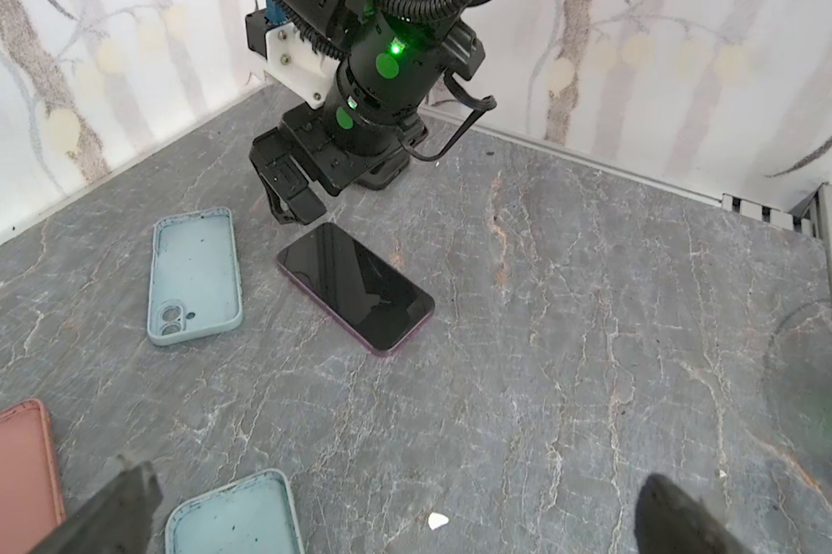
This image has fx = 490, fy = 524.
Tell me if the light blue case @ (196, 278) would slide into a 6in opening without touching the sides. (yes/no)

Yes

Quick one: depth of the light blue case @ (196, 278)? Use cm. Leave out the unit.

44.3

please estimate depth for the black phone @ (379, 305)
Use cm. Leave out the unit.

41.8

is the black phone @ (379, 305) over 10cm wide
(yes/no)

No

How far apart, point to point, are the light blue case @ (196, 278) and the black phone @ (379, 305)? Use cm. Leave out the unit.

17.1

